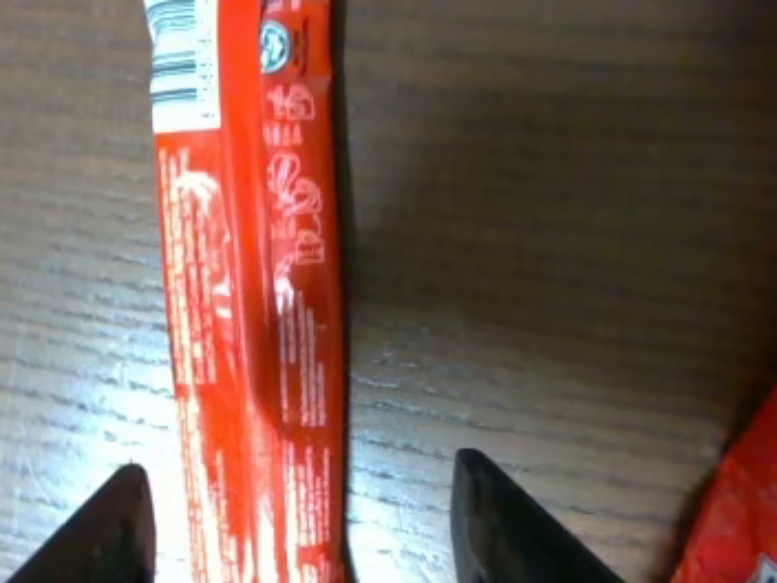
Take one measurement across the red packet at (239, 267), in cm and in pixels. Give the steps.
Physical size ≈ 3.0 cm
Opposite edges: (163, 270), (337, 264)
Size in the image = √((337 - 163)² + (270 - 264)²) = 174 px
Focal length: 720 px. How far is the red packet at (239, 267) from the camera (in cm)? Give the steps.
Depth = focal length × physical size / size in the image = 720 × 3.0 / 174 = 12.4 cm
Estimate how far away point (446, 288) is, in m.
0.123
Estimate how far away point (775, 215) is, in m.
0.113
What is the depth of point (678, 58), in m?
0.113
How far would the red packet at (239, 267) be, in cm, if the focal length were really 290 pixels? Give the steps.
Depth = focal length × physical size / size in the image = 290 × 3.0 / 174 = 5.0 cm
